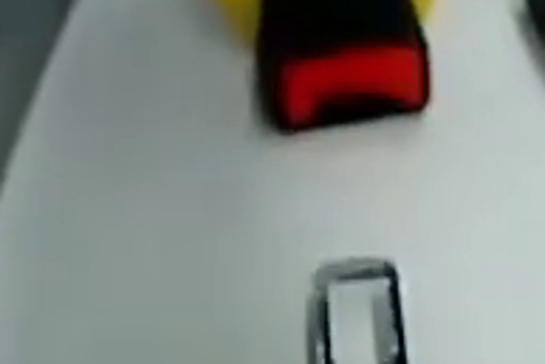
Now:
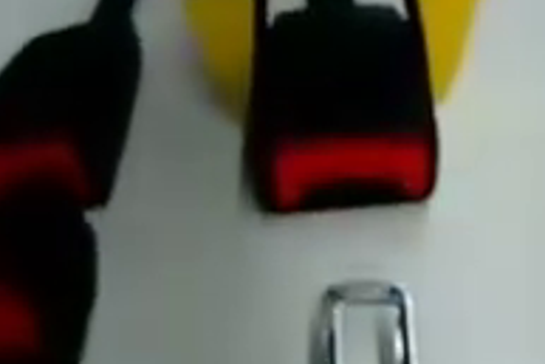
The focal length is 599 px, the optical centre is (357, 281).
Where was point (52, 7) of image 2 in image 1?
out of view
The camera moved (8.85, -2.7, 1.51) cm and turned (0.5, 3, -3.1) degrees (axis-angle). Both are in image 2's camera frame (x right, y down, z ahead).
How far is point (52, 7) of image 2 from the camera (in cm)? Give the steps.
Same point in image 1: out of view, so can't triangulate
Estimated depth ≈ 23.9 cm
